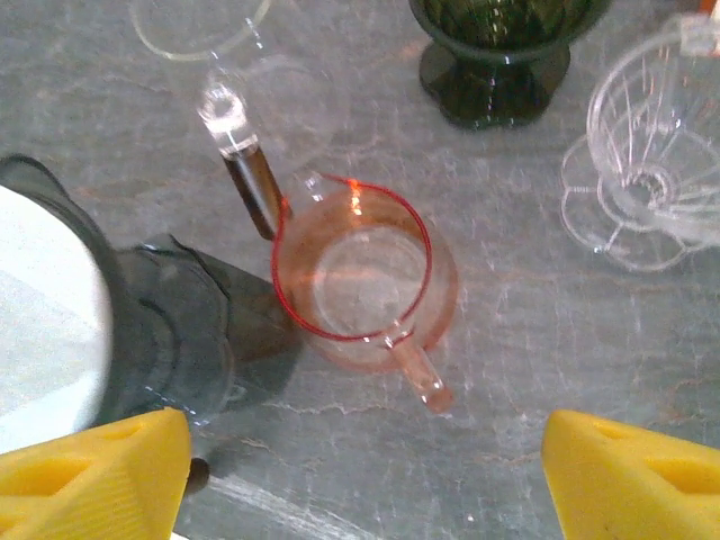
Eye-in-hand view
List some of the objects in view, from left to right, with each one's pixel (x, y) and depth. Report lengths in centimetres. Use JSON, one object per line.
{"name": "white paper filter", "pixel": [55, 321], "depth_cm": 11.2}
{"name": "clear glass pitcher", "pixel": [252, 70], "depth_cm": 33.8}
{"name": "dark green glass cup", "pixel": [487, 63], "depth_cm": 22.4}

